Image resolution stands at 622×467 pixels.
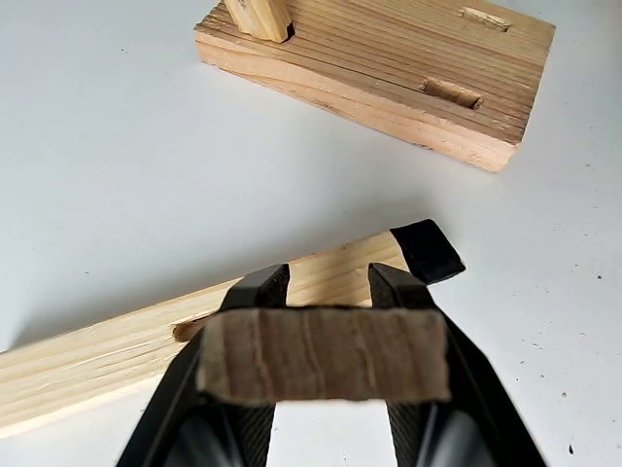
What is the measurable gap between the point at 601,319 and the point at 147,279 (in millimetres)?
253

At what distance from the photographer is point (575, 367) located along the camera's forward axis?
0.151 metres

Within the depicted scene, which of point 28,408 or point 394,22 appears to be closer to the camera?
point 28,408

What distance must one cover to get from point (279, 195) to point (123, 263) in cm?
9.9

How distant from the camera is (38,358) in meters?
0.136

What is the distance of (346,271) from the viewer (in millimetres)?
149

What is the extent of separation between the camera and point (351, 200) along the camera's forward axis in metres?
0.186

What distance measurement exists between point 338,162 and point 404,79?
0.223 ft

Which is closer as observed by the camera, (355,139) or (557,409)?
(557,409)

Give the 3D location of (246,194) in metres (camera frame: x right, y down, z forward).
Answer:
(-0.047, -0.038, 0.188)

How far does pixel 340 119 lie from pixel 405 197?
0.241 ft

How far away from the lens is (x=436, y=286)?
6.61 inches

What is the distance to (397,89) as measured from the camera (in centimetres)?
18.9

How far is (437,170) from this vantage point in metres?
0.193

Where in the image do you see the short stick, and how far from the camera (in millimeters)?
(320, 355), 56 millimeters

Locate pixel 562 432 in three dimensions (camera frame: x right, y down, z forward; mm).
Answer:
(117, 86, 140)

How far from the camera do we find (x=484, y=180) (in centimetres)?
19.1
